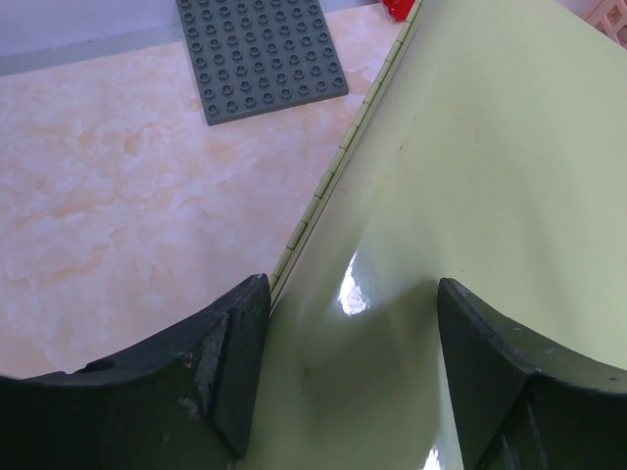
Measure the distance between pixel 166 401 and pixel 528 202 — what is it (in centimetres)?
14.5

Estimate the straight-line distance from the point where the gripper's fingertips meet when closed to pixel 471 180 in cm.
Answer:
6.1

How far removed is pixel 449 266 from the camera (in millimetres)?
149

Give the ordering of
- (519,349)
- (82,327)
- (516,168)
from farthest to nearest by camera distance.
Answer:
(82,327), (516,168), (519,349)

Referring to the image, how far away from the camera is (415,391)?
14.1 centimetres

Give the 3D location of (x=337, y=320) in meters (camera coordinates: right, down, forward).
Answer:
(0.008, 0.028, 0.139)

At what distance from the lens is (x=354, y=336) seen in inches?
5.48

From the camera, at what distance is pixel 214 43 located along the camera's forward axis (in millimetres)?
389

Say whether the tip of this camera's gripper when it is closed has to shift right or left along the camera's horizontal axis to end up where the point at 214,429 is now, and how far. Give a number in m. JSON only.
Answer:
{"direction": "left", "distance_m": 0.035}

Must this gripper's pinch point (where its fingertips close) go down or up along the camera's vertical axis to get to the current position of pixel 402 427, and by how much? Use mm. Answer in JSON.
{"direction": "down", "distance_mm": 45}

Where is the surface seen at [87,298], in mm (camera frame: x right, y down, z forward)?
(-174, 49, 342)

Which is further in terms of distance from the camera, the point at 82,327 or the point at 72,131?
the point at 72,131

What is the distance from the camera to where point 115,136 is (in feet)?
1.230

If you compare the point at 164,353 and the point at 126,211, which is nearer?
the point at 164,353

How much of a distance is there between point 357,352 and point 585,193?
0.116 m

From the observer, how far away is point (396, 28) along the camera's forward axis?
0.404 meters

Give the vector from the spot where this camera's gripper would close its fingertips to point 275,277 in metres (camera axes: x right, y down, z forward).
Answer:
(-0.027, -0.004, 0.008)

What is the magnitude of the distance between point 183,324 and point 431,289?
0.085 m

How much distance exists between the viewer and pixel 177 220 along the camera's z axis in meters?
0.357

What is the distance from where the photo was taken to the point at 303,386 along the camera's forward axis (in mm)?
134

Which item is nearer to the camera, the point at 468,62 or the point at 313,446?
the point at 313,446

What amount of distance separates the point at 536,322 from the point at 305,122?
0.913 feet

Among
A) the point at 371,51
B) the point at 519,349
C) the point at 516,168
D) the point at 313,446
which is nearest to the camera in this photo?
the point at 519,349

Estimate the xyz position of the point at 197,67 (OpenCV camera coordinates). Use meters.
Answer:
(-0.102, -0.148, 0.383)

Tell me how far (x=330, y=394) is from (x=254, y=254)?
0.224 metres

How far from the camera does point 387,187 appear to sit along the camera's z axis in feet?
0.483

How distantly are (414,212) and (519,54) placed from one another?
0.083 meters
